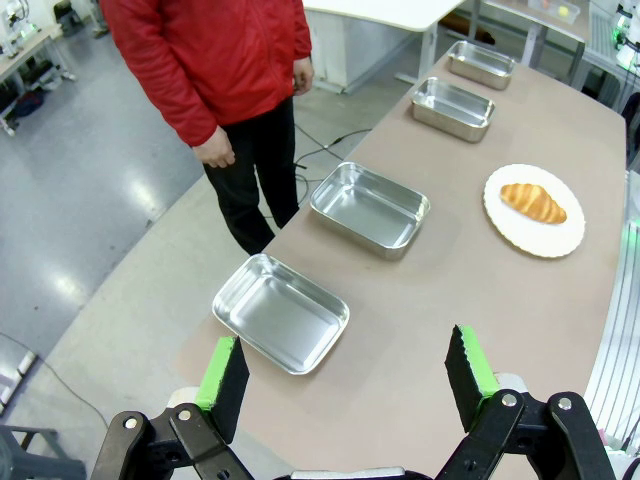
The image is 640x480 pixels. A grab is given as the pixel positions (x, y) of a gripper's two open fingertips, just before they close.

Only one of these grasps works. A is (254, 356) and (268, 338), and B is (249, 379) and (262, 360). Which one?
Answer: A

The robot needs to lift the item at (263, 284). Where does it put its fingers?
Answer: [[280, 317], [305, 270]]

